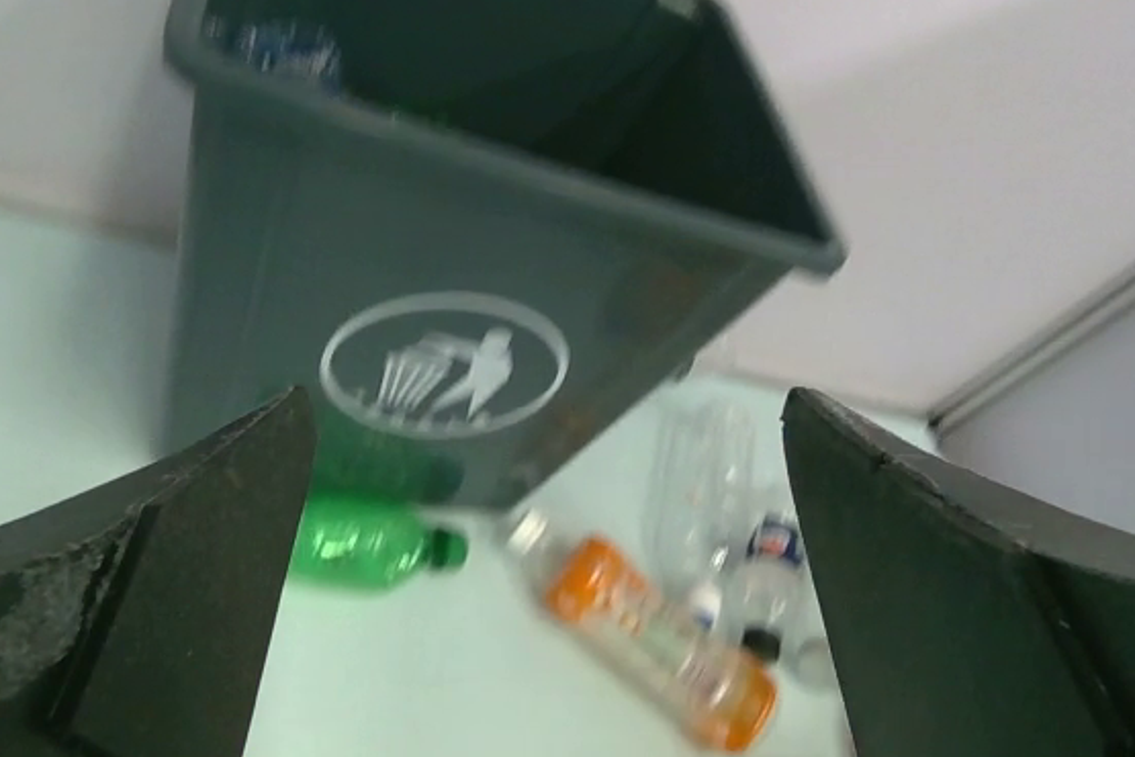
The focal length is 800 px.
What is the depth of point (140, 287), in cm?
59.1
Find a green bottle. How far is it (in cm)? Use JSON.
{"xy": [356, 543], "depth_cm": 50.4}
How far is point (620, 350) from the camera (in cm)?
43.1
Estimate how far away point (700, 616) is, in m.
0.596
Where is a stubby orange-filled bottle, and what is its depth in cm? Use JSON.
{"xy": [706, 682], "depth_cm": 54.2}
